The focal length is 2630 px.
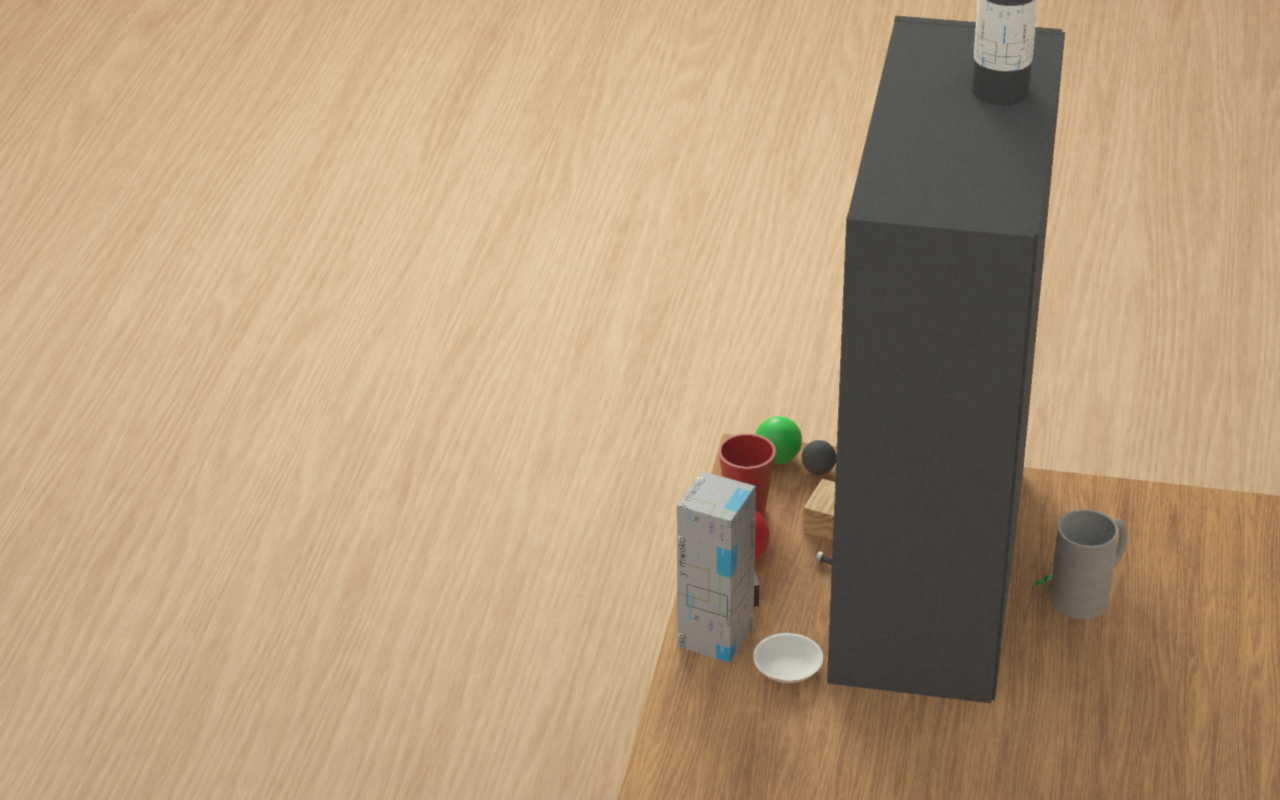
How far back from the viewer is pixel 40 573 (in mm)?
4043

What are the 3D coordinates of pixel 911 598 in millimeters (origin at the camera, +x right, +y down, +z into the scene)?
(291, 213, 2818)

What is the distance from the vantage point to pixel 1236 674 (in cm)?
291.8

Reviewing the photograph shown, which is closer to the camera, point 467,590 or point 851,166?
point 467,590

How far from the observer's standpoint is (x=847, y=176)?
4.932 m

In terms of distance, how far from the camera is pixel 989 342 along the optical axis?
8.536 feet

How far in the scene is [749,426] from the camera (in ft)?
14.169

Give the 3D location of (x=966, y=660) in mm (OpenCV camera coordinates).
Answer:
(354, 283, 2855)

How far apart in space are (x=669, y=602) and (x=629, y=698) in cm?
21.8

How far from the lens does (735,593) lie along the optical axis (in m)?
2.898

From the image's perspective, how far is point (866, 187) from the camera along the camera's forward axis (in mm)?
2594

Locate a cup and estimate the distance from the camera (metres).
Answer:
(749, 463), 3.145 metres

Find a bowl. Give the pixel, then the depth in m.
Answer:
(788, 657), 2.943 m

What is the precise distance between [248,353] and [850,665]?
1.881m

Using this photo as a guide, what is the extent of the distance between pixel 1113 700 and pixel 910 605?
26.2 centimetres

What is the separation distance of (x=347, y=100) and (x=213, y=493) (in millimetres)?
1236

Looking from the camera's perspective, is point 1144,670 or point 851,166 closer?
point 1144,670

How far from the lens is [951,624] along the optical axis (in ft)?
9.281

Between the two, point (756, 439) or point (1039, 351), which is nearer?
point (756, 439)
